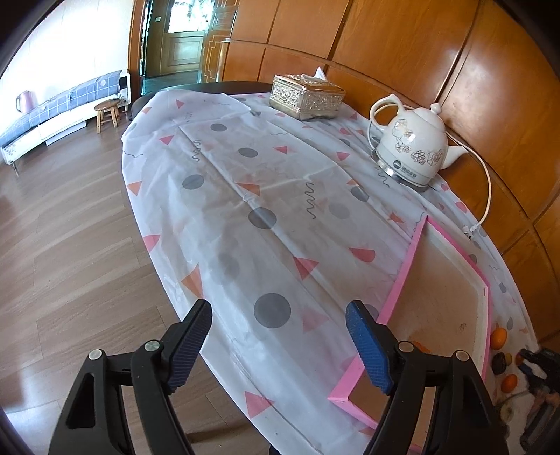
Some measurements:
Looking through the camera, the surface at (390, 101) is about 34 cm away.
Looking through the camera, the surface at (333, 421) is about 13 cm away.
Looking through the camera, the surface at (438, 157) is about 32 cm away.
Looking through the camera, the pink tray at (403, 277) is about 20 cm away.
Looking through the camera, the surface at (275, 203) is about 25 cm away.
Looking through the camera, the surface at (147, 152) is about 27 cm away.
